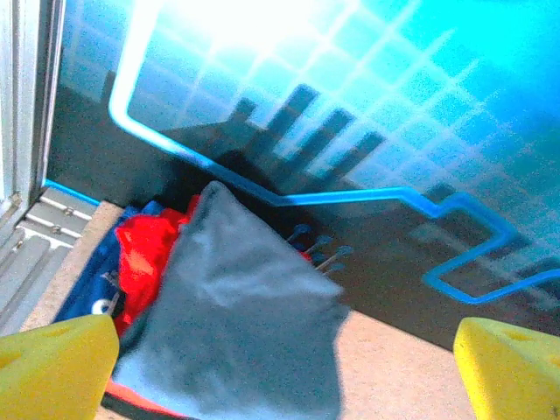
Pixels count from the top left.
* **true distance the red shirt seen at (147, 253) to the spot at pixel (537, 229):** 44.9 cm.
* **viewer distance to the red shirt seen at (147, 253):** 30.4 cm.
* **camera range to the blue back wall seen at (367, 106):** 31.8 cm.
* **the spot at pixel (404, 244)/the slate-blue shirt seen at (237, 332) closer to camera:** The slate-blue shirt seen at (237, 332).
